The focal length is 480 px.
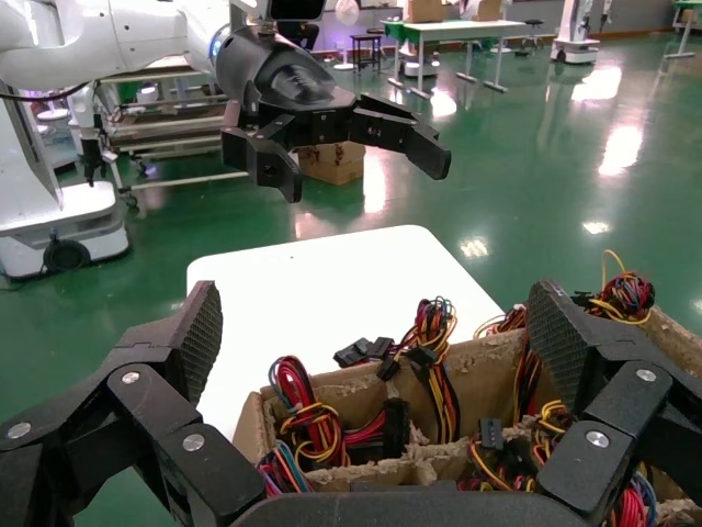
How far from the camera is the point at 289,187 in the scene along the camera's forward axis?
0.944 feet

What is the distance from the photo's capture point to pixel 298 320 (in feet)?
2.84

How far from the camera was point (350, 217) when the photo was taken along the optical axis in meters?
2.63

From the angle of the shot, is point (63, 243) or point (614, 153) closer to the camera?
point (63, 243)

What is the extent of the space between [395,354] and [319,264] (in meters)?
0.63

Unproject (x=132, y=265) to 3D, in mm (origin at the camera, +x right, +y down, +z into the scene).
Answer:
(-1011, 8, 2182)

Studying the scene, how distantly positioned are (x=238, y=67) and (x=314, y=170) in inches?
109.66

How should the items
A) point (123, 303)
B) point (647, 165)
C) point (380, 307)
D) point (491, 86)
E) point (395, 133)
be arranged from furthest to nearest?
point (491, 86) > point (647, 165) > point (123, 303) > point (380, 307) > point (395, 133)

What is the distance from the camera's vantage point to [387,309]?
89.3 centimetres

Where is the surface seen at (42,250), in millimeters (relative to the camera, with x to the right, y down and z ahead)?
(-1336, -55, 2028)

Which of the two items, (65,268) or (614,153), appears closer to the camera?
(65,268)

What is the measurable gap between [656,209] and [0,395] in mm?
3108

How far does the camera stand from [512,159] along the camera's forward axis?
3275mm

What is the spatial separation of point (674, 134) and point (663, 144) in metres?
0.27

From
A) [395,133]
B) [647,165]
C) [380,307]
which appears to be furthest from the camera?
[647,165]

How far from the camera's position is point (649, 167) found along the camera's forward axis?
10.202ft

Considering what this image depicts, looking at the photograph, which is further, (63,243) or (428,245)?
(63,243)

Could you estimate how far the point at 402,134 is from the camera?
1.055 ft

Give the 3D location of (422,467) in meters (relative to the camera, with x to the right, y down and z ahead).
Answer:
(0.051, 0.144, 0.338)

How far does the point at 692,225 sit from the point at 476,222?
42.81 inches

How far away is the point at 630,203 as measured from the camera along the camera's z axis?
8.833 feet

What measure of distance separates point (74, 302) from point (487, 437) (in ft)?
6.58

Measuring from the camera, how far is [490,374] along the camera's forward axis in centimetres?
44.0
